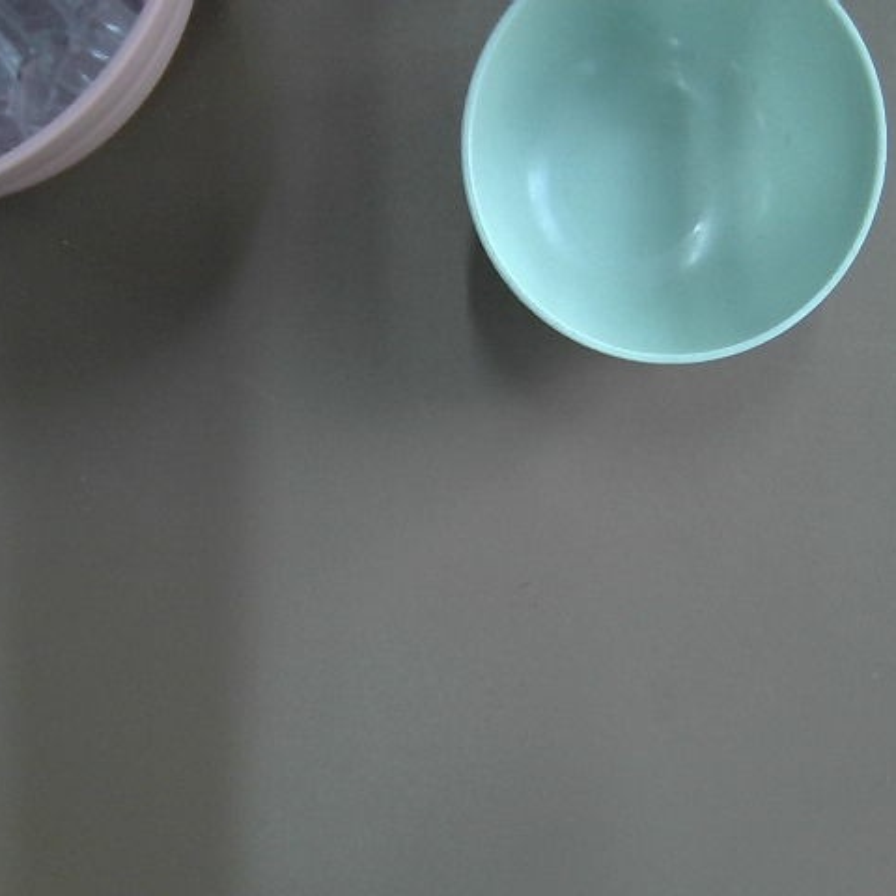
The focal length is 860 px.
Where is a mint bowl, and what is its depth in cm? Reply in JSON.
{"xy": [674, 168], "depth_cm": 32.6}
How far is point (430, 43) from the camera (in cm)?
32.3
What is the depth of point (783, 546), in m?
0.349
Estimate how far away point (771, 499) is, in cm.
34.7
